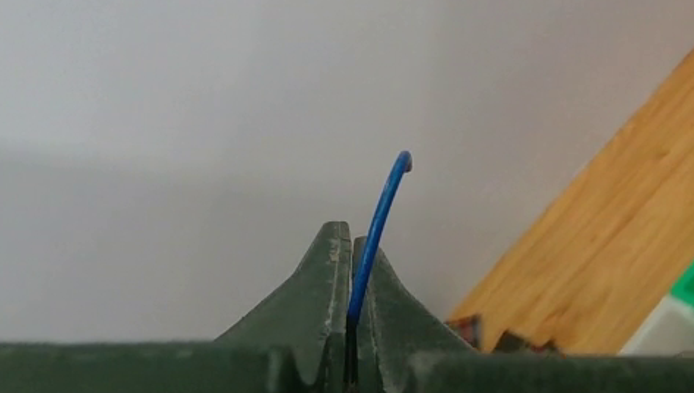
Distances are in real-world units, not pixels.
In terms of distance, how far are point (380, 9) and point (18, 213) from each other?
0.43 meters

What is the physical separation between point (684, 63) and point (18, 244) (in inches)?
35.13

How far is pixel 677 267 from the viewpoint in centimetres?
72.5

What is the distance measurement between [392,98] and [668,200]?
0.37 m

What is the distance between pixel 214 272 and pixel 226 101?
19.9cm

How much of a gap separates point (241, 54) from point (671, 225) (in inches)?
21.45

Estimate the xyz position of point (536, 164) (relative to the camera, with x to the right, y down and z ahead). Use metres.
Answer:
(0.260, -0.044, 0.869)

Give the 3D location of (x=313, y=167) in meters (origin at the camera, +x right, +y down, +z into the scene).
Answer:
(-0.039, -0.034, 0.735)

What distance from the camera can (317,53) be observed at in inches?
27.02

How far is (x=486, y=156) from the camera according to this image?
82.9 cm

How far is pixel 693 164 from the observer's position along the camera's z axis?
790 millimetres

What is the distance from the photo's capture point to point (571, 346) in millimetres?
749

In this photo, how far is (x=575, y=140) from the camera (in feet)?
2.89

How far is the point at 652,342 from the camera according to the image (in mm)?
624

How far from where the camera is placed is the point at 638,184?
2.717 feet

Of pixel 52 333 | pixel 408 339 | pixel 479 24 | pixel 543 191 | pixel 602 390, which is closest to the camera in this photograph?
pixel 602 390

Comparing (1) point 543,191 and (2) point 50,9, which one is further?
(1) point 543,191

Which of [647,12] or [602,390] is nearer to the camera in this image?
[602,390]

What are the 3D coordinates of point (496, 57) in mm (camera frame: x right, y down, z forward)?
(186, -173, 781)

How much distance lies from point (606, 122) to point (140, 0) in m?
0.65

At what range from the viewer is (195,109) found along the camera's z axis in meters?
0.66

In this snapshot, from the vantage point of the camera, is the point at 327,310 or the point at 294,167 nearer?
the point at 327,310

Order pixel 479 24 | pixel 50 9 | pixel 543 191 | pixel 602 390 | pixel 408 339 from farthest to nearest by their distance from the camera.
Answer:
pixel 543 191 > pixel 479 24 > pixel 50 9 > pixel 408 339 > pixel 602 390
